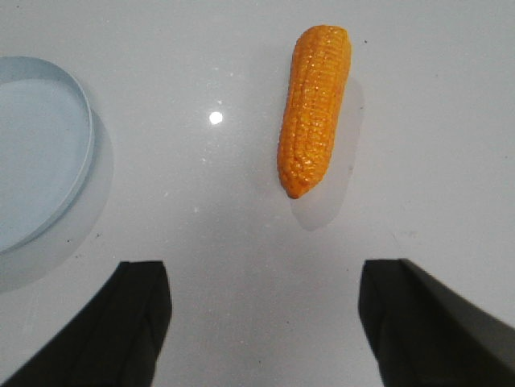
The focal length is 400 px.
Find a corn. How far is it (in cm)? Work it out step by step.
Pixel: (314, 108)
Edge pixels: (300, 197), (327, 25)
Size in pixels = sqrt((327 - 300)**2 + (197 - 25)**2) = 174 px
True size ~ 13.0 cm
Distance = focal length * true size / size in pixels = 400 * 13.0 / 174 = 29.9 cm
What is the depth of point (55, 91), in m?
0.360
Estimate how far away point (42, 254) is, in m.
0.305
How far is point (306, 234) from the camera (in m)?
0.286
